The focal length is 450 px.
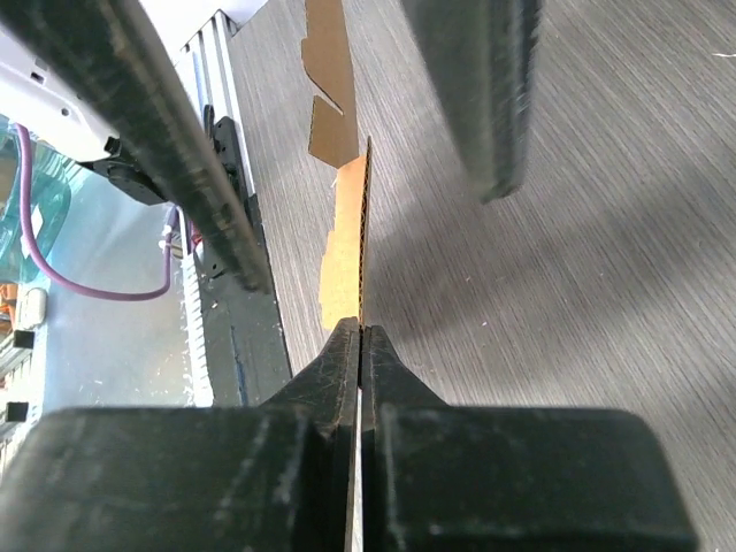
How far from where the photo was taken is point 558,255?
0.29 m

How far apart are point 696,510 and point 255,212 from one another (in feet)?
1.38

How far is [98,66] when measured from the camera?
6.4 centimetres

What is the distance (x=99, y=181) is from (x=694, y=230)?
2.587 feet

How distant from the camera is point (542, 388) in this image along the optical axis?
273 mm

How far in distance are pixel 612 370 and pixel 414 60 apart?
0.30 metres

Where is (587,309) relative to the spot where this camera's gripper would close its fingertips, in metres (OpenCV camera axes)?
(0.133, 0.003, 0.120)

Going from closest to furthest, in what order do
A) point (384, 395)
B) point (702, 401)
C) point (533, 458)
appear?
point (533, 458)
point (384, 395)
point (702, 401)

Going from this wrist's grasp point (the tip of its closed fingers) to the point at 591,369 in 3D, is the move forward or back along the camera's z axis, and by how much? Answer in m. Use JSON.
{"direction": "forward", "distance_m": 0.110}

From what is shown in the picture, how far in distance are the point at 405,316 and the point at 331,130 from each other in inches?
7.64

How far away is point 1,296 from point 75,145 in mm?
564

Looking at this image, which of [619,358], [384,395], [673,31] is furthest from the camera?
[673,31]

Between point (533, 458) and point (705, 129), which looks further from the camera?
point (705, 129)

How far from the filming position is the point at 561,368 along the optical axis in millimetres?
269

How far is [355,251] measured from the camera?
0.15 meters

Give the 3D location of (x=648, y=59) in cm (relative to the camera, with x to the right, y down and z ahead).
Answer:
(17.8, -13.8, 28.4)

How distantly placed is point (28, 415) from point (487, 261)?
711 millimetres

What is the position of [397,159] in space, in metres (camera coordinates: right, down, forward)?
(0.023, -0.099, 0.382)

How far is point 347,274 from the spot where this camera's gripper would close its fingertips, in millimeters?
19

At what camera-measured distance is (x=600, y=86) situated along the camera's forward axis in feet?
0.97

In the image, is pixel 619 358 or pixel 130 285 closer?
pixel 619 358

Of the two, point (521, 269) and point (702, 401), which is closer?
point (702, 401)

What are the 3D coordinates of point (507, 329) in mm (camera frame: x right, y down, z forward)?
(90, 35, 293)

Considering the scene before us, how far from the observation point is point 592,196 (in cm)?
28.3

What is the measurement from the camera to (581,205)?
286 millimetres

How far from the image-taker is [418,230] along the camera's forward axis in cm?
35.2

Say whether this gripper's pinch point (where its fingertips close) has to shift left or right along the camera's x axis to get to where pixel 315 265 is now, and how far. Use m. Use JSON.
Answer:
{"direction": "left", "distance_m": 0.046}
